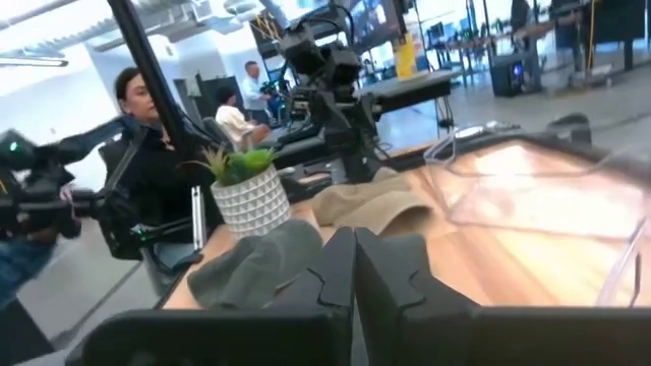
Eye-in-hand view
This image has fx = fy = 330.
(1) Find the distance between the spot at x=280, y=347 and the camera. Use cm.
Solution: 3.6 centimetres
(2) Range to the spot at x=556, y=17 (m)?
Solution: 3.703 metres
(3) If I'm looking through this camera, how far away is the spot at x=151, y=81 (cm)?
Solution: 69.9 centimetres
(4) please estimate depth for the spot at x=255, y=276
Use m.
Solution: 0.445 metres
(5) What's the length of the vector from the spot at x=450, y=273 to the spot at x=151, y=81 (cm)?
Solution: 68.5 centimetres
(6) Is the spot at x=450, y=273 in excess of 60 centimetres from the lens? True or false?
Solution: false
